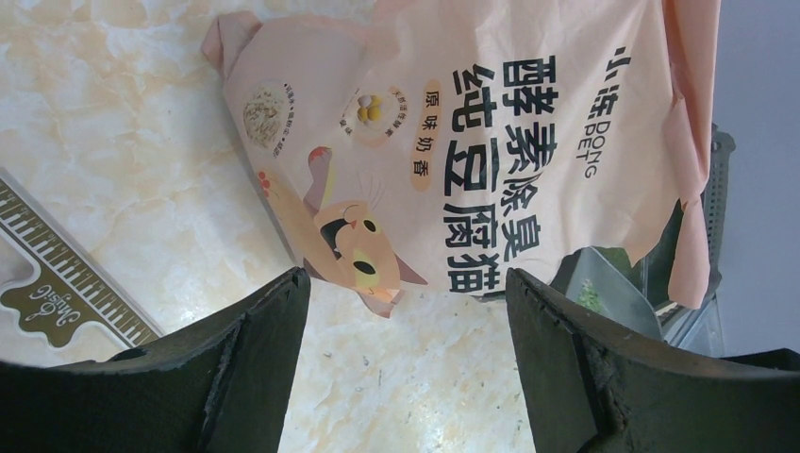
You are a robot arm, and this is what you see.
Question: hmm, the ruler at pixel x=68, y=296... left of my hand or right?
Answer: left

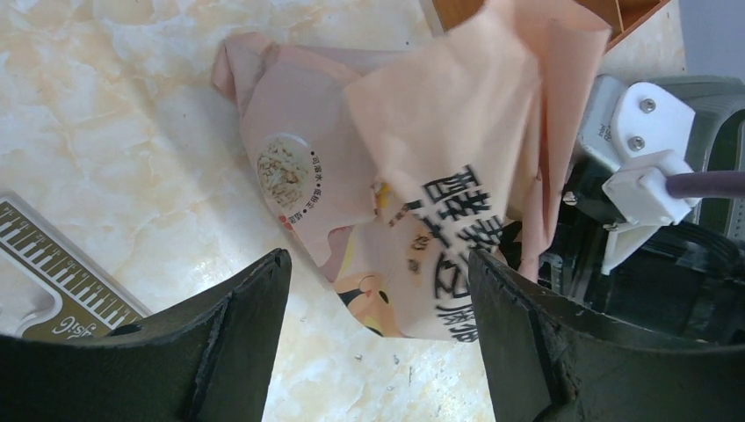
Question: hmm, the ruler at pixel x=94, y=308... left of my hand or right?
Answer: left

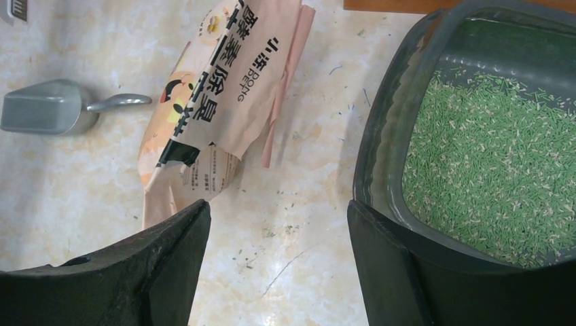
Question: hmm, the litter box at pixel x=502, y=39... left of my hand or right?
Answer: right

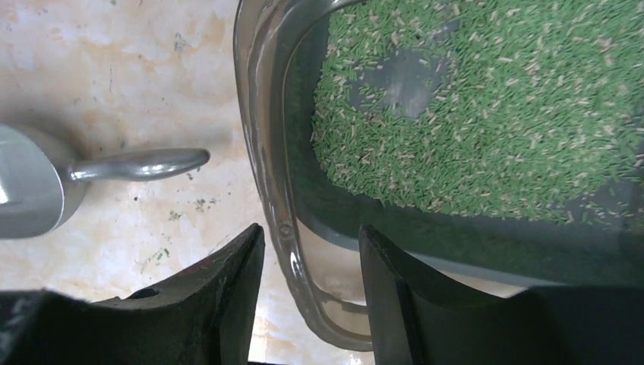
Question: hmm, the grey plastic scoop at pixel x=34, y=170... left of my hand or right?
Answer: left

